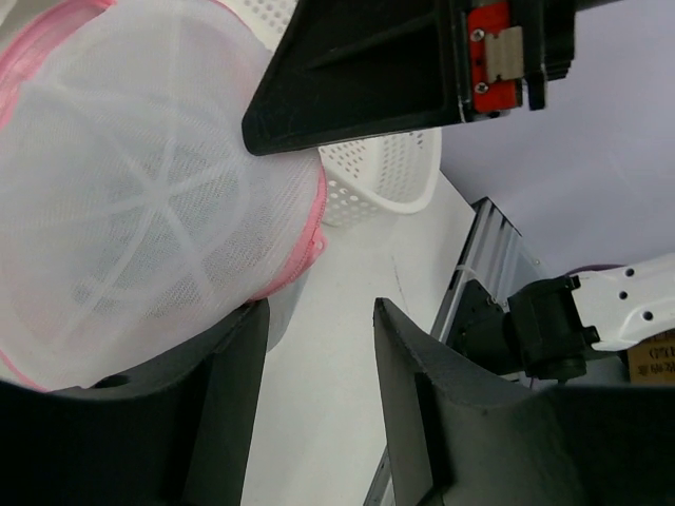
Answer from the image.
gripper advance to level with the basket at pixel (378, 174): 0.307 m
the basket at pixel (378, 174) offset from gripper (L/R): right: 0.052 m
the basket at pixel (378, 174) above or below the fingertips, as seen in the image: above
